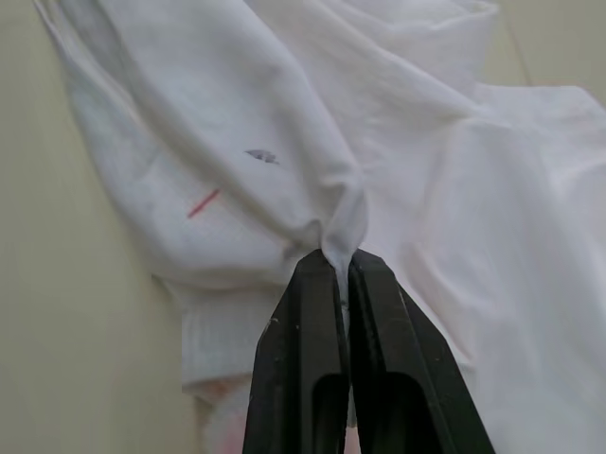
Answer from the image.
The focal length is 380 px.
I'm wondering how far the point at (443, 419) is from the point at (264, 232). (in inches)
2.5 in.

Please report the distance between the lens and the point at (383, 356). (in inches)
2.4 in.

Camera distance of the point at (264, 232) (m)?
0.102 m.

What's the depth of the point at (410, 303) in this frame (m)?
0.071 m.

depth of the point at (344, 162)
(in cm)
9.1 cm.

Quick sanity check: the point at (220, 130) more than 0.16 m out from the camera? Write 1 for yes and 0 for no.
0

